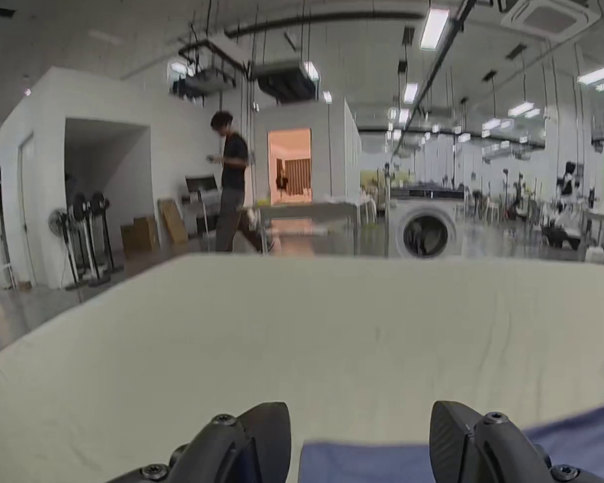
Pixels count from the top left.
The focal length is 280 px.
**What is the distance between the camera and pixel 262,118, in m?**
6.92 m

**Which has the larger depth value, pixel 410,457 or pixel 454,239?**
pixel 454,239

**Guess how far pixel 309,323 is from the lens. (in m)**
0.54 m

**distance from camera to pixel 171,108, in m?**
5.29 m

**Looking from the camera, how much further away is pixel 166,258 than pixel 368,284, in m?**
3.41 m

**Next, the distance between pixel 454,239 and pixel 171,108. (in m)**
5.91 m

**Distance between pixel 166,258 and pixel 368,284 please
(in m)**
4.12 m

